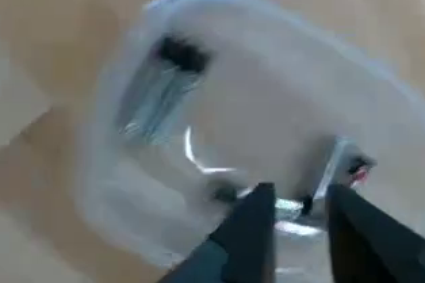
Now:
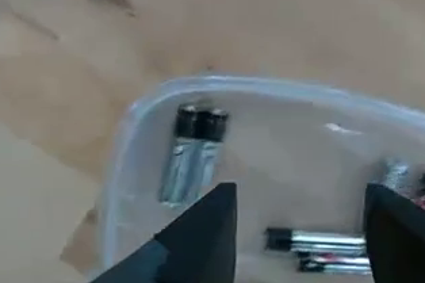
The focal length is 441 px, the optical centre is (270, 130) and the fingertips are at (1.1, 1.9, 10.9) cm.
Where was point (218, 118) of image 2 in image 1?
[201, 57]
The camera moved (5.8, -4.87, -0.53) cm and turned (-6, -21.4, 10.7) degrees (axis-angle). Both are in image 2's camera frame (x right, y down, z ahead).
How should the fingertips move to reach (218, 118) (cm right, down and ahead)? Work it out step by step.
In image 1: (201, 57)
Lens distortion: small
With the camera's turn undone = (201, 57) rotated by (6, 21.4, -10.7) degrees = (350, 7)
Disparity in x = 350 - 218 = 132 px
Pixels from centre = 350 - 270 = 80 px
Depth = (focal length · move right - pixels from centre · move ahead) / disparity = (441 · 5.8 - 80 · (-0.53)) / 132 = (2557.8 - (-42.4)) / 132 = 2600.2 / 132 = 19.7 cm
Right of the camera = (x - centre x) · depth / focal length = (218 - 270) · 19.7 / 441 = -2.3 cm
Down from the camera = (y - centre y) · depth / focal length = (118 - 130) · 19.7 / 441 = -0.5 cm
From the fingertips = (right, down, depth) - fingertips = (-2.3, -0.5, 19.7) - (1.1, 1.9, 10.9) = (-3.4, -2.4, 8.8) cm
If I closed now, would that point be between the fingertips? no
